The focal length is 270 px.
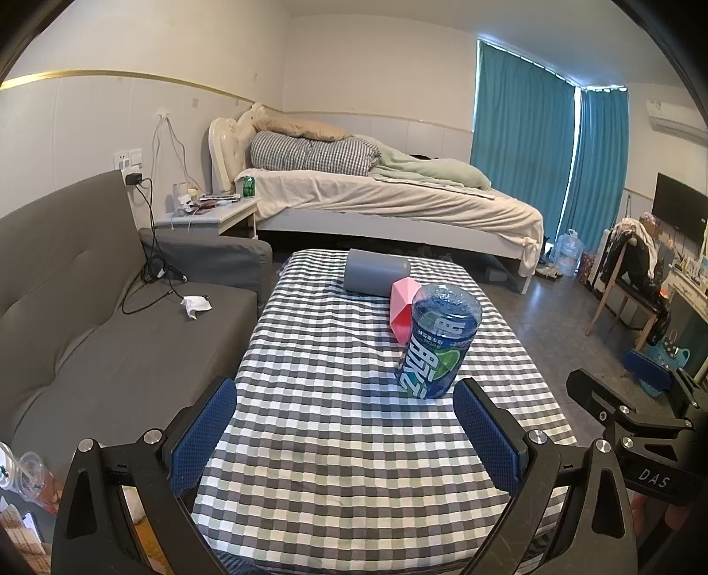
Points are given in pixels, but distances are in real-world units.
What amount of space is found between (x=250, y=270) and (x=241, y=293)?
0.266 feet

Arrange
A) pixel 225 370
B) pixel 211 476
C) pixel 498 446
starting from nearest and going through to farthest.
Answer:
pixel 498 446, pixel 211 476, pixel 225 370

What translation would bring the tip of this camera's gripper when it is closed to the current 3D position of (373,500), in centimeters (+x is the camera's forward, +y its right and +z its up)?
(4.6, 2.5, -12.5)

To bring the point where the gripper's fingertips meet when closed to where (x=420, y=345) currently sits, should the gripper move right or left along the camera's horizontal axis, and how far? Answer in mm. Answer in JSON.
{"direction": "right", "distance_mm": 74}

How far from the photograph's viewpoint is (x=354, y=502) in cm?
17.5

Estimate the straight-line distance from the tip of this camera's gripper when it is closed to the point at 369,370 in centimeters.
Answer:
18.7

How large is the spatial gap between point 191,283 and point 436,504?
36.77 inches

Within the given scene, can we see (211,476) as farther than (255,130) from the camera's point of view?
No

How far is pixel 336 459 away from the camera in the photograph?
0.689 feet

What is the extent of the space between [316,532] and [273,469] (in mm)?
67

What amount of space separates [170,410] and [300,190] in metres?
1.341

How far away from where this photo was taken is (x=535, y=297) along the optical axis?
1.626 metres

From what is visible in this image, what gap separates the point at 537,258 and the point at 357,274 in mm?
1646

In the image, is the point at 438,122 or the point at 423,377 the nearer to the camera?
the point at 423,377

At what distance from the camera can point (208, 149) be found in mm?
1328

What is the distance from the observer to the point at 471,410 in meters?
0.090

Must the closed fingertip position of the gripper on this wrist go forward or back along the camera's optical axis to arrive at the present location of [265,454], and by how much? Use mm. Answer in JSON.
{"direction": "forward", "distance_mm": 76}

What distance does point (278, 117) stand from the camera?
168.1 centimetres

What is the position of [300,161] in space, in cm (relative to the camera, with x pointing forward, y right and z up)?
(152.0, -26.4, 87.6)

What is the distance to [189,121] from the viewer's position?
105.4cm

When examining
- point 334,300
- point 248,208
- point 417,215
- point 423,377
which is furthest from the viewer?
point 417,215

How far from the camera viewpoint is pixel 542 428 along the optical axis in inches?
8.93

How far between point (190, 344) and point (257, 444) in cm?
49.6

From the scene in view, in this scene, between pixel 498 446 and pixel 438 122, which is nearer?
pixel 498 446

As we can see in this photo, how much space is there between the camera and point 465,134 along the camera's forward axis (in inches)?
94.14

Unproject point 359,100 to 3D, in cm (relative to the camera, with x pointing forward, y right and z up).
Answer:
(231.5, 17.3, 214.8)

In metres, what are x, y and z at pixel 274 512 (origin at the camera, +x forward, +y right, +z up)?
(0.162, -0.054, -0.165)
